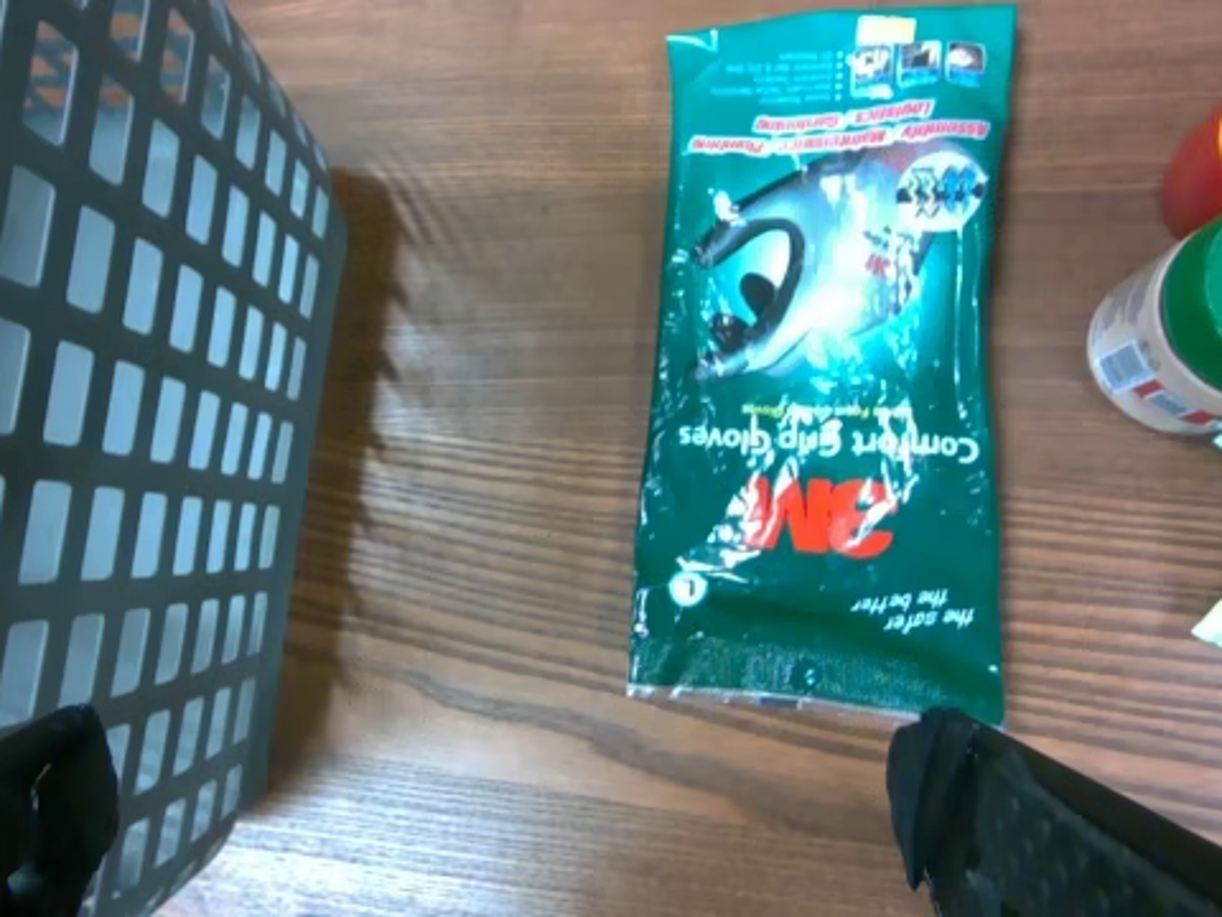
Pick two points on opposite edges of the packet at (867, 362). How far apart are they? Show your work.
Real size: about 12.6 cm
Endpoints: (658, 359), (984, 365)
Size in the image = sqrt((984 - 658)^2 + (365 - 359)^2) = 326 px
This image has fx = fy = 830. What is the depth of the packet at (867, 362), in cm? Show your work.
Distance from the camera = focal length * real size / size in the image = 830 * 12.6 / 326 = 32.1 cm
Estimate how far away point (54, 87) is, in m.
0.200
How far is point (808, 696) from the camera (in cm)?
32.4
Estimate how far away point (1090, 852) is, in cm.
6.6
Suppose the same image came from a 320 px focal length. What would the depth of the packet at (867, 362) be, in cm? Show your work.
Distance from the camera = focal length * real size / size in the image = 320 * 12.6 / 326 = 12.4 cm
